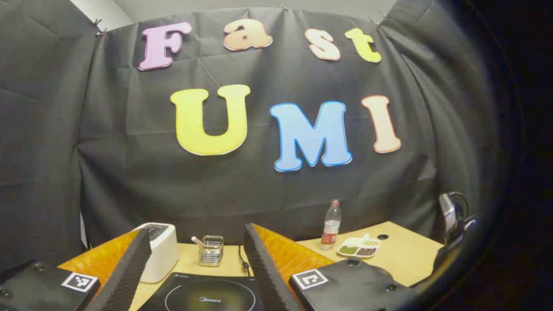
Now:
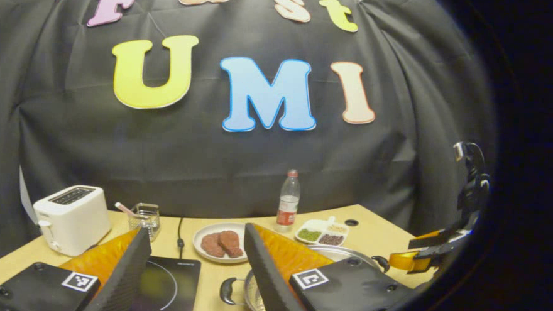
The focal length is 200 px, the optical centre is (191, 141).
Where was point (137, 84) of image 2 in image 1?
[199, 133]
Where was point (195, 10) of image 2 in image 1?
[241, 56]
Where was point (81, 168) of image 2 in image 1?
[145, 206]
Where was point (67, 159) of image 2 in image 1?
[131, 199]
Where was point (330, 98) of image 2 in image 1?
[362, 133]
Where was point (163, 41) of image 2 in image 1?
[218, 91]
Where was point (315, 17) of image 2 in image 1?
[344, 52]
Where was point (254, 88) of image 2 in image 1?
[299, 131]
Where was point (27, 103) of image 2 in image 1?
[86, 144]
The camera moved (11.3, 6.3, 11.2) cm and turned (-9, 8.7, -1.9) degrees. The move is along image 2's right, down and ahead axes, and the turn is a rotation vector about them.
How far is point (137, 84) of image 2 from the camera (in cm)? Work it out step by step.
Match in image 1: (199, 133)
Lens distortion: too large to triangulate
Estimated depth ≈ 71.8 cm
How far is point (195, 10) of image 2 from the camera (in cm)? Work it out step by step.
Match in image 1: (241, 56)
Lens distortion: too large to triangulate
Estimated depth ≈ 71.5 cm
